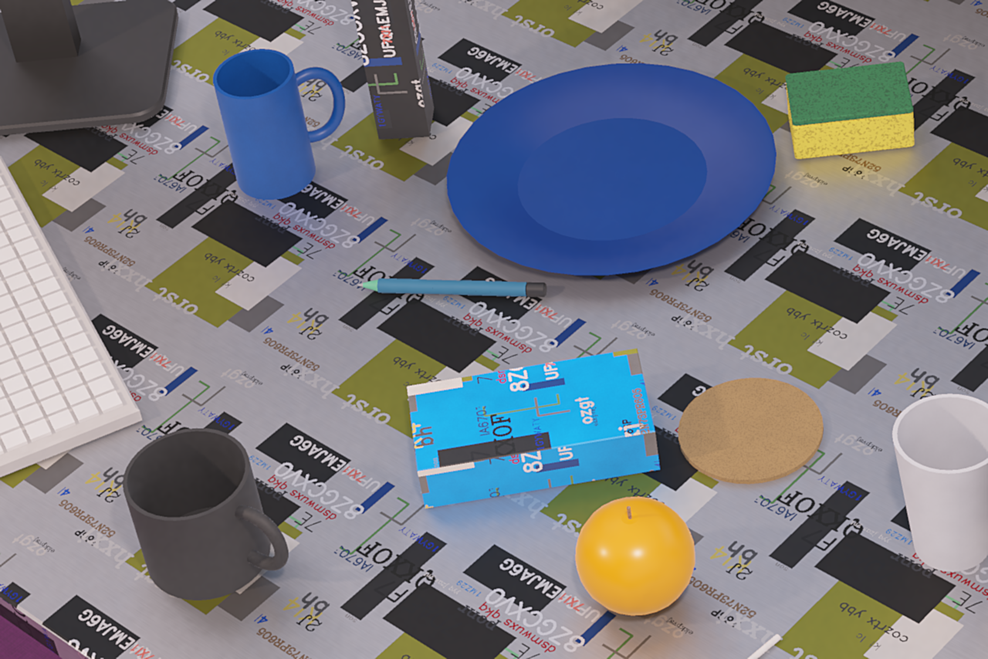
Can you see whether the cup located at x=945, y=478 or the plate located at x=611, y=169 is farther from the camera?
plate
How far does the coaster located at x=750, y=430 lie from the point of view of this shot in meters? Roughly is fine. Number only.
2.1
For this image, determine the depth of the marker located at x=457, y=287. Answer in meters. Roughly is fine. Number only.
2.2
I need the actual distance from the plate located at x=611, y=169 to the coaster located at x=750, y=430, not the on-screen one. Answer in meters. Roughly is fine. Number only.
0.3
